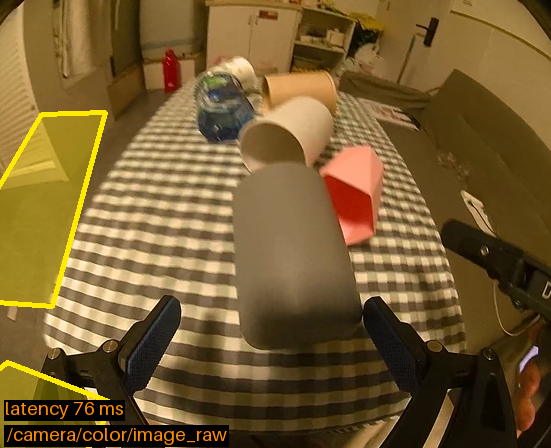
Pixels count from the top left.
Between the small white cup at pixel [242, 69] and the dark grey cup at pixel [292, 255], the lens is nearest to the dark grey cup.
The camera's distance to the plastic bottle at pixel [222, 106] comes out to 22.7 centimetres.
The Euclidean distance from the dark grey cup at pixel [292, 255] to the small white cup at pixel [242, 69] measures 35.6 centimetres.
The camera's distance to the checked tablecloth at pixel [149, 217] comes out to 18.2 centimetres.
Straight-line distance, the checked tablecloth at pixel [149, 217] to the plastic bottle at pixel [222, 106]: 14.3 centimetres.
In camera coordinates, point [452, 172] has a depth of 75.5 centimetres.
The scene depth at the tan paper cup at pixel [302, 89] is 25.3 centimetres.
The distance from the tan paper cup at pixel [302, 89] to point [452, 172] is 89.2 centimetres.
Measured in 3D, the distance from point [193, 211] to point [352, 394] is 19.4 centimetres.
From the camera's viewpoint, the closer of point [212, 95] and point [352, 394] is point [352, 394].
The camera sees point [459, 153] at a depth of 74.8 centimetres.
